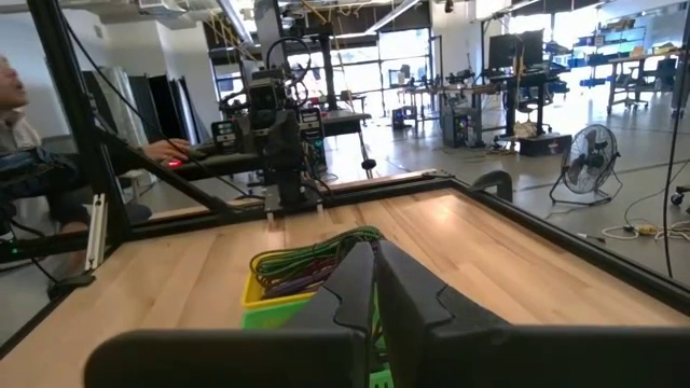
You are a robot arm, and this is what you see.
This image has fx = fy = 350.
| the black floor fan seen at (584, 162) distance to camera | 266 centimeters |
| distance camera to the point at (570, 21) | 446 centimeters |
| sensor-to-point at (634, 44) distance | 437 centimeters |
